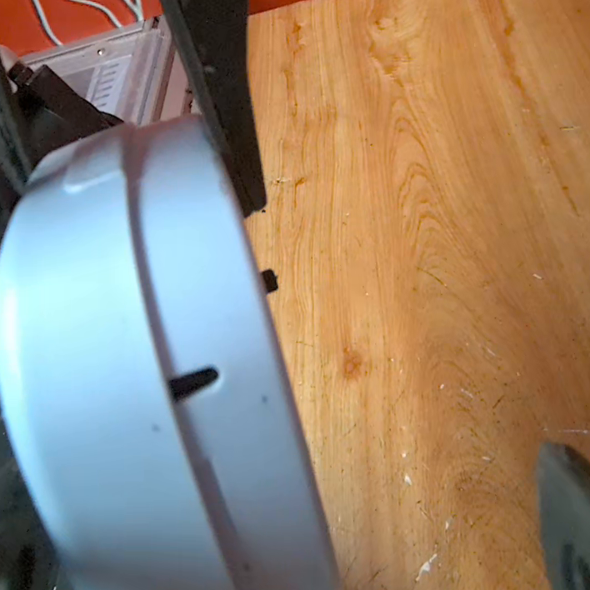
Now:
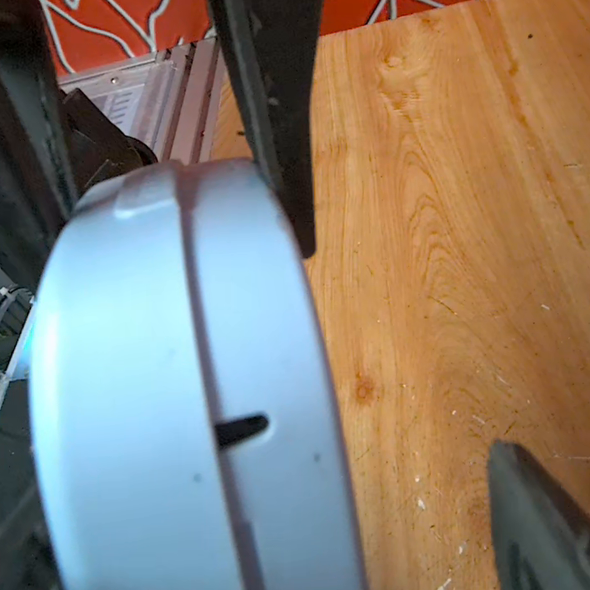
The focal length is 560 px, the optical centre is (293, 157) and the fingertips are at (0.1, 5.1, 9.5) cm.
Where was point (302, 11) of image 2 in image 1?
out of view
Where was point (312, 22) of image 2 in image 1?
out of view
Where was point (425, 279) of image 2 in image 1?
[414, 250]
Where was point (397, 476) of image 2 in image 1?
[384, 451]
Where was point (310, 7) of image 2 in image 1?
out of view
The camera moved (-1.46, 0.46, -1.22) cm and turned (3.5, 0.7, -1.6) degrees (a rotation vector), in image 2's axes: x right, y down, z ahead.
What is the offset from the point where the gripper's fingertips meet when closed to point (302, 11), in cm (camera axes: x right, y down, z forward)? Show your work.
Same point in image 1: out of view, so can't triangulate
Depth: about 9.1 cm
Right of the camera: about 0.1 cm
Down from the camera: about -2.2 cm
From the fingertips = (right, down, depth) - fingertips = (0.1, -2.2, 9.1) - (0.1, 5.1, 9.5) = (0.0, -7.3, -0.4) cm
If I closed now, would that point be between the fingertips? no
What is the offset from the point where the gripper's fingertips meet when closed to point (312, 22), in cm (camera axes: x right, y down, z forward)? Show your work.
Same point in image 1: out of view, so can't triangulate
Depth: about 9.2 cm
Right of the camera = (x - centre x) * depth / focal length = (312 - 293) * 9.2 / 560 = 0.3 cm
Down from the camera = (y - centre y) * depth / focal length = (22 - 157) * 9.2 / 560 = -2.2 cm
From the fingertips = (right, down, depth) - fingertips = (0.3, -2.2, 9.2) - (0.1, 5.1, 9.5) = (0.2, -7.3, -0.3) cm
If I closed now, would that point be between the fingertips? no
